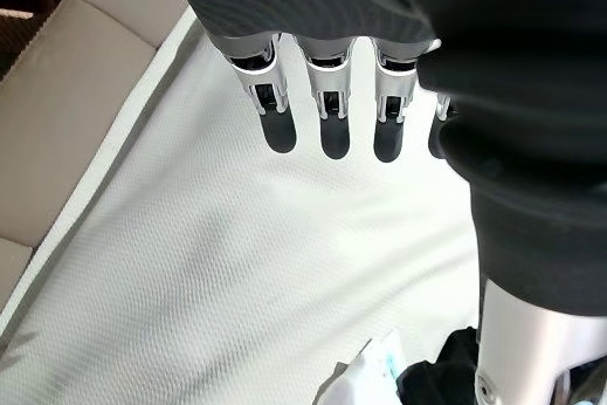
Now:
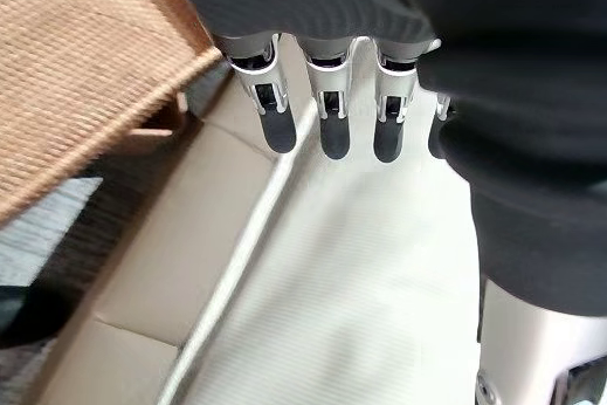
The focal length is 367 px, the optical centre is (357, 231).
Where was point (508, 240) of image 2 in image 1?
on the gripper
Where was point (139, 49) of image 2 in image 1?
out of view
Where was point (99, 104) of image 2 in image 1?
out of view
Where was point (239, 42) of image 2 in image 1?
on the gripper
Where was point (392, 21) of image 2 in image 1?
on the gripper
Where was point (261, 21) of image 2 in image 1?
on the gripper
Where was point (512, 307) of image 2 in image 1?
on the gripper
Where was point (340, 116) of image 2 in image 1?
on the gripper
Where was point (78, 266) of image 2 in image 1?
out of view
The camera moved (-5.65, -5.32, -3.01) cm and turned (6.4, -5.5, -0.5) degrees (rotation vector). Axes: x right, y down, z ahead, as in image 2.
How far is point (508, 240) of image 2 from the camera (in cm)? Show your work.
In image 1: it moves with the camera, so can't triangulate
Depth by eye ≈ 7.6 cm
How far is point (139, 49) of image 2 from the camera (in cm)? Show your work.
In image 1: out of view, so can't triangulate
Depth by eye ≈ 42.1 cm
